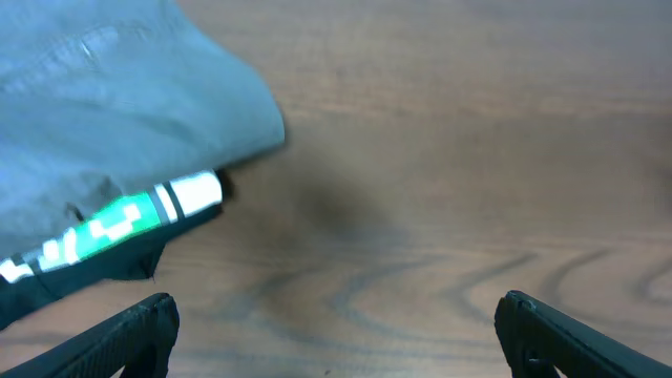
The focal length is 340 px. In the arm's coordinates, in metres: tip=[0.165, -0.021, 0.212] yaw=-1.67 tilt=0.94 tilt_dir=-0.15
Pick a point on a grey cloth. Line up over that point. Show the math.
Grey cloth: at (137, 108)
Where the gripper would land: (315, 349)
Offset right in the image ≈ -0.146 m
Offset up in the image ≈ 0.159 m
Image right, in the arm's axes = (cos(yaw), sin(yaw)) = (cos(-1.67), sin(-1.67)) = (-0.099, -0.995)
Image up, in the arm's axes = (-sin(yaw), cos(yaw)) = (0.995, -0.099)
Move = offset right × image right + offset up × image up = -0.146 × (-0.099, -0.995) + 0.159 × (0.995, -0.099) = (0.173, 0.130) m
New position = tip + move = (0.165, -0.021) + (0.173, 0.130) = (0.338, 0.109) m
Distance to move = √(0.173² + 0.130²) = 0.216 m
Lined up already (within 0.02 m)? 0.216 ≥ 0.02, so no
